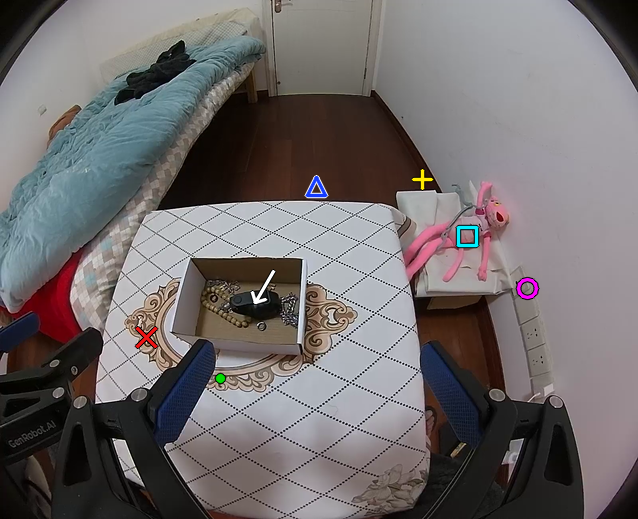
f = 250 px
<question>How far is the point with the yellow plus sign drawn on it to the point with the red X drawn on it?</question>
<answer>1410 mm</answer>
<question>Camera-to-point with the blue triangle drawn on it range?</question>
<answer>1162 mm</answer>
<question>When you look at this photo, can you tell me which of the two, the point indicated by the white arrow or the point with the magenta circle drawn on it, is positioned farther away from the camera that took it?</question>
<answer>the point with the magenta circle drawn on it</answer>
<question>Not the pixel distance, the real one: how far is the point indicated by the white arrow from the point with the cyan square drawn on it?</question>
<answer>713 mm</answer>
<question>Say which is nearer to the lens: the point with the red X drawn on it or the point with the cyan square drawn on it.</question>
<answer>the point with the red X drawn on it</answer>
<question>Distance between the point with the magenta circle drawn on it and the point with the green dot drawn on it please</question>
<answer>824 mm</answer>
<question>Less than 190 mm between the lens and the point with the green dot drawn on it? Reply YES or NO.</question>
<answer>NO</answer>
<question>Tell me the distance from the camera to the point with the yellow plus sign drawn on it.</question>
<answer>1231 mm</answer>
